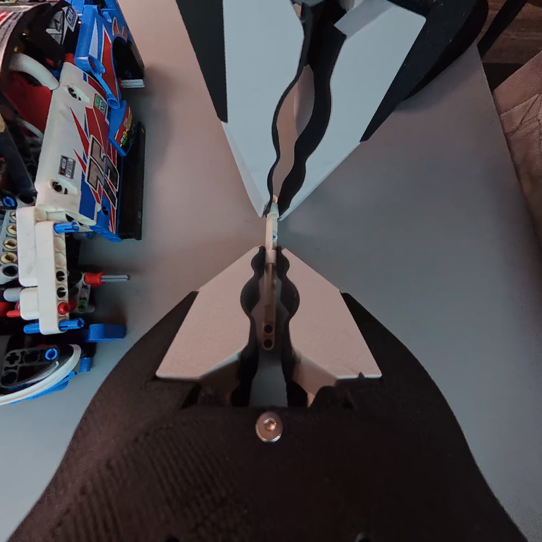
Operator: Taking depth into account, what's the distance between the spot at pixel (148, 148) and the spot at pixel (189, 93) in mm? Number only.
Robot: 64
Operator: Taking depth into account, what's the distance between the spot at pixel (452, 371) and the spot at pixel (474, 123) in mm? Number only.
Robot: 205
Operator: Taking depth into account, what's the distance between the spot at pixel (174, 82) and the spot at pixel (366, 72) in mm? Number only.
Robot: 188
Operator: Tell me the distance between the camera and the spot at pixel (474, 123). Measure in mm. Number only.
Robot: 194
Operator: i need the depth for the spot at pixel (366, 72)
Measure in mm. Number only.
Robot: 83
